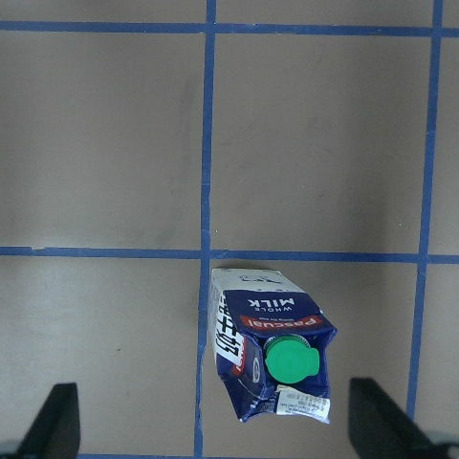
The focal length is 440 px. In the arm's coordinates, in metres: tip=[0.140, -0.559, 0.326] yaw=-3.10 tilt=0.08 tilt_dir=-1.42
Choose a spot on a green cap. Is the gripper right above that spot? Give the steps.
Green cap: pixel (292, 360)
Spot straight below the gripper: (192, 273)
Offset right in the picture ~ 0.062 m
Offset up in the picture ~ -0.036 m
Picture right, in the arm's axes = (cos(yaw), sin(yaw)) = (cos(-3.10), sin(-3.10)) = (-0.999, -0.042)
Picture up, in the arm's axes = (-sin(yaw), cos(yaw)) = (0.042, -0.999)
Move = offset right * picture right + offset up * picture up = 0.062 * (-0.999, -0.042) + (-0.036) * (0.042, -0.999) = (-0.063, 0.033) m
New position = tip + move = (0.140, -0.559) + (-0.063, 0.033) = (0.077, -0.526) m
Distance to move = sqrt((-0.063)**2 + 0.033**2) = 0.071 m
Lined up (within 0.02 m)? 0.071 >= 0.02, so no
